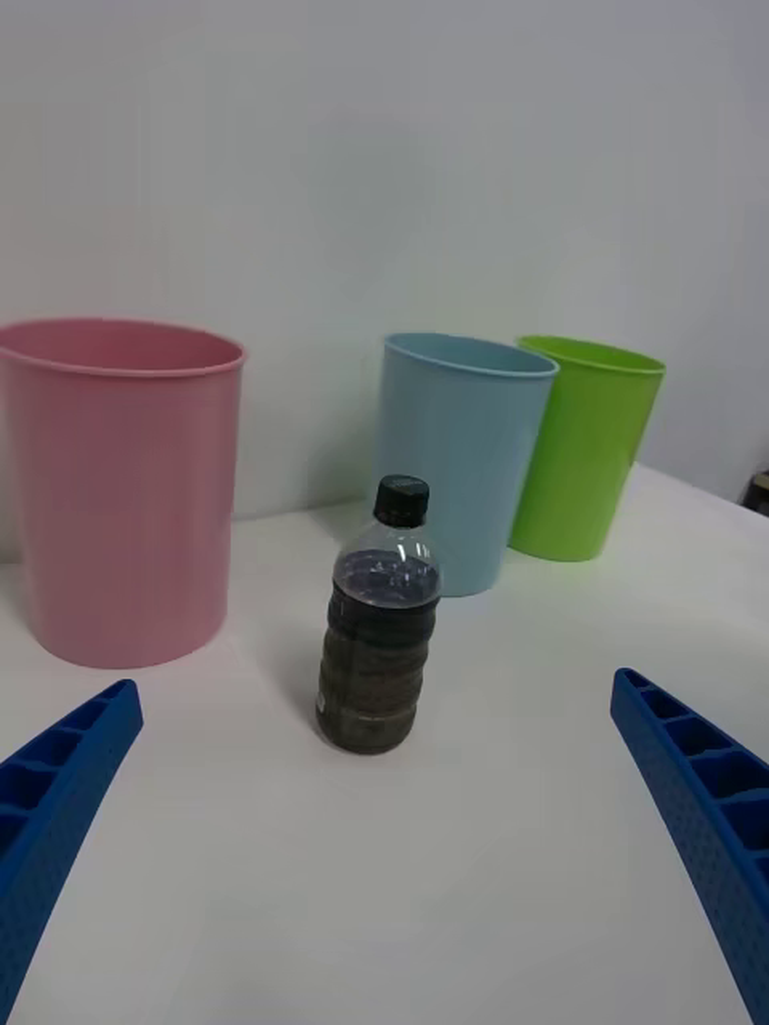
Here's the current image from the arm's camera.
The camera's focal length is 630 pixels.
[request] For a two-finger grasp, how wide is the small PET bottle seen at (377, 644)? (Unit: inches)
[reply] 2.6 in
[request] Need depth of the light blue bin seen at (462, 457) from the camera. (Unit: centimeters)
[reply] 54.6 cm
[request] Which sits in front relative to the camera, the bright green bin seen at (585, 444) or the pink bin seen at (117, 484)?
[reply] The pink bin
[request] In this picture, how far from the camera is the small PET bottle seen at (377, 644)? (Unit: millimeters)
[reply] 376 mm
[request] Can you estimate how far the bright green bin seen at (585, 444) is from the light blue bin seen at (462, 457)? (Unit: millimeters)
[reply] 176 mm
